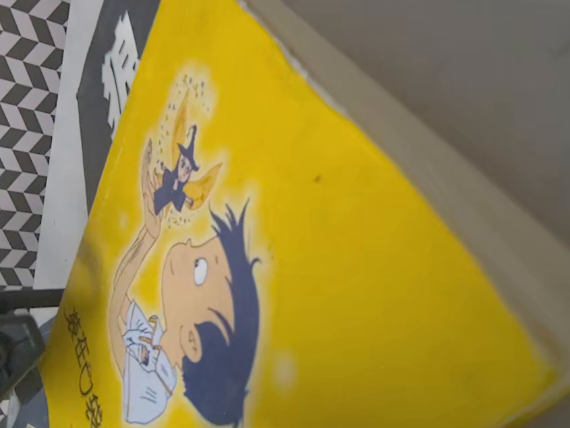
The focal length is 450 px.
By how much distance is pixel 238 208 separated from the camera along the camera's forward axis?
0.109 metres

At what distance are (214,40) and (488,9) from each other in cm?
6.2

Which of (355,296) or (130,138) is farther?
(130,138)

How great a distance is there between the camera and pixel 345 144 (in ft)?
0.284

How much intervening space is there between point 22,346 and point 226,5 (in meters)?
0.150

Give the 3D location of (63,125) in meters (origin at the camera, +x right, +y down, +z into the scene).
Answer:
(-0.246, -0.094, 0.468)

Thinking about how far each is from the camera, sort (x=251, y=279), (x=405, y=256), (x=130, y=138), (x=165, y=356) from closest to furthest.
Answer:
(x=405, y=256)
(x=251, y=279)
(x=165, y=356)
(x=130, y=138)

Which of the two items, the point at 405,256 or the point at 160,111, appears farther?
the point at 160,111

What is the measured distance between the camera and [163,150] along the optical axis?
0.143 metres

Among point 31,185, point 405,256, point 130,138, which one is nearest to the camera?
point 405,256

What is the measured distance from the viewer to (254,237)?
0.104m

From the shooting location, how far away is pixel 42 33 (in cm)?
47.5

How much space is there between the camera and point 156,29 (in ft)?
0.491

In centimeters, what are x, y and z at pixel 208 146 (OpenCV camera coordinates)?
(-2.1, -1.7, 12.2)

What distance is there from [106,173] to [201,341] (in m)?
0.090

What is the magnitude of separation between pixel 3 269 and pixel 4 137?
16.6 centimetres

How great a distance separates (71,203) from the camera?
42.3 cm

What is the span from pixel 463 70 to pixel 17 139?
517 millimetres

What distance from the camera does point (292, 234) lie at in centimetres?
9.4

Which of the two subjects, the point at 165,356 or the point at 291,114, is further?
the point at 165,356

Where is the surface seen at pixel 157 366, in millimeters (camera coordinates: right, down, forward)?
(-39, 44, 134)

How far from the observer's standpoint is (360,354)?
82 mm
